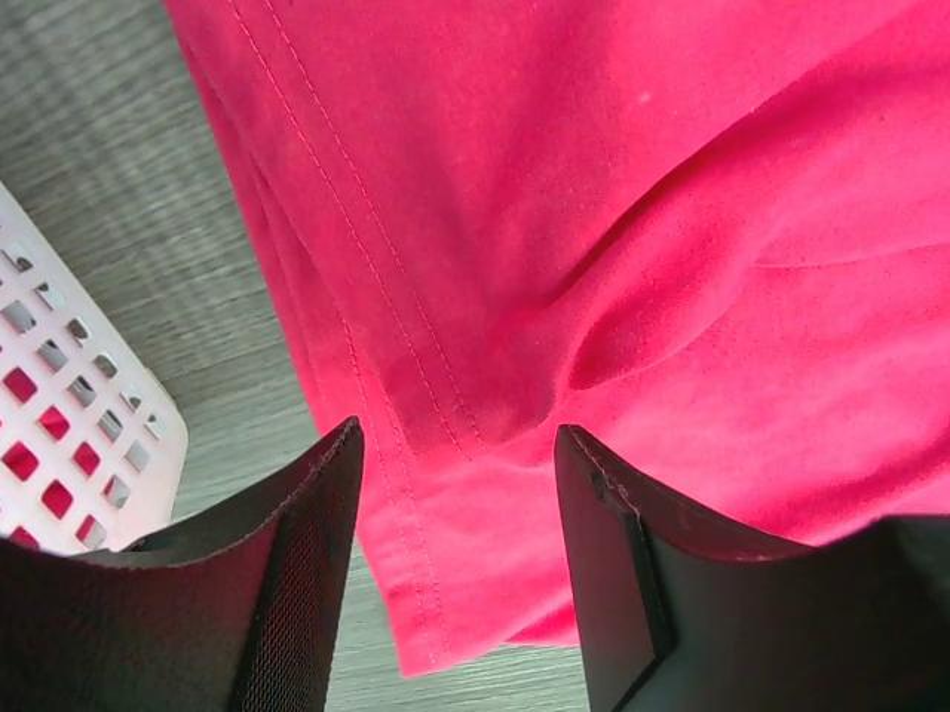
Which way is the basket seen at [94, 436], left or right of the gripper jaws? left
